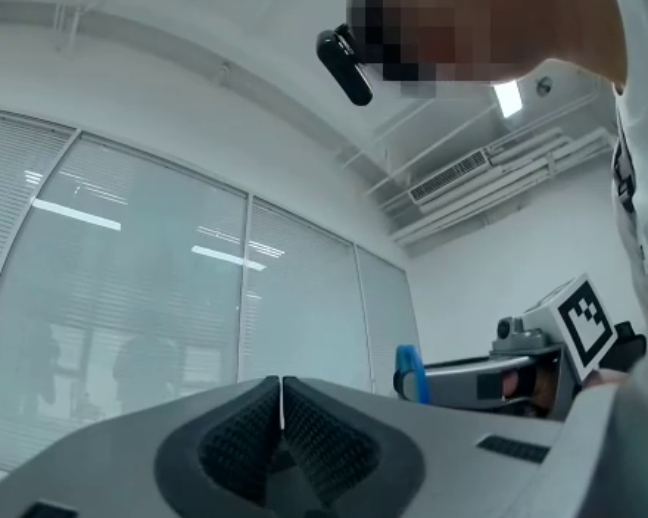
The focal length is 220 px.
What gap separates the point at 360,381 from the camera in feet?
4.744

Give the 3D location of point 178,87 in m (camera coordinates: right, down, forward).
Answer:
(-0.980, -1.282, 1.167)

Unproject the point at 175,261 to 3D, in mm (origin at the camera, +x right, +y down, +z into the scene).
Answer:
(-652, 5, 847)

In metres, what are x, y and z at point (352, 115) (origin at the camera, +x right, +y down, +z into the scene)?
(0.310, -1.345, 1.933)

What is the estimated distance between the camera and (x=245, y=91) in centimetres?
165.0

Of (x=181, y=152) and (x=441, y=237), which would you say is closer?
(x=181, y=152)

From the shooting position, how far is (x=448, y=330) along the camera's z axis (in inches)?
90.22

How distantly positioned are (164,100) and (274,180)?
94.8 centimetres

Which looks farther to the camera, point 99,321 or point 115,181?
point 115,181

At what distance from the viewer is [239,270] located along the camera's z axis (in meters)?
1.077

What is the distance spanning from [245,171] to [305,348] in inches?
46.26

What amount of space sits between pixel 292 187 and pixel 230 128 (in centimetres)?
63.8

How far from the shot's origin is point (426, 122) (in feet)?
6.792

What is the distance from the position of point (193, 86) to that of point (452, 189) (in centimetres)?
254.5

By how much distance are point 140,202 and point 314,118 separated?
71.94 inches

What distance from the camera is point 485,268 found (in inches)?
89.99

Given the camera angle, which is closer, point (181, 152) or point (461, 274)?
point (181, 152)

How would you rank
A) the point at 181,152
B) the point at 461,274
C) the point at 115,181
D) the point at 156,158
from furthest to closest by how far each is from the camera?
the point at 461,274, the point at 181,152, the point at 156,158, the point at 115,181

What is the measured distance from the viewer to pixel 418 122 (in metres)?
2.073

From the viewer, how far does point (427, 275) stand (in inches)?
104.07

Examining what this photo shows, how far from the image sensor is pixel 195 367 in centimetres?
75.0

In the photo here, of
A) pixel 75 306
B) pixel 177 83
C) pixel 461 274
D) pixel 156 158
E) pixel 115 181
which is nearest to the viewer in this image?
pixel 75 306

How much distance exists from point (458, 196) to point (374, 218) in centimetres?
92.8
